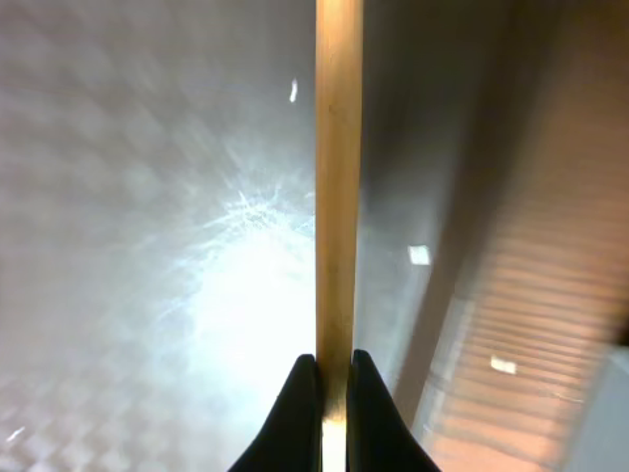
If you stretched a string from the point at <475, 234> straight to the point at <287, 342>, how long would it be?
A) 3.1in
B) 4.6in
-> A) 3.1in
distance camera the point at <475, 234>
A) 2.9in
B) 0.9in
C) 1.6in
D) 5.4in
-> D) 5.4in
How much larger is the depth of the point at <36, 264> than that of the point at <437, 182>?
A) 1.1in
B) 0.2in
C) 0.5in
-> A) 1.1in
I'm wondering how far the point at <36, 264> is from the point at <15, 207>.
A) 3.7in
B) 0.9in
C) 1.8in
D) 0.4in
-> B) 0.9in
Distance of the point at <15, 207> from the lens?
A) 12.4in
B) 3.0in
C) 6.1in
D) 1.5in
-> C) 6.1in
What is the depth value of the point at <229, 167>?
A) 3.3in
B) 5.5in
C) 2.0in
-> B) 5.5in
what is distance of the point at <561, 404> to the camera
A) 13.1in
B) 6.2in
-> B) 6.2in
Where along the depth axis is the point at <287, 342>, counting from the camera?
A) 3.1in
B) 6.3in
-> B) 6.3in
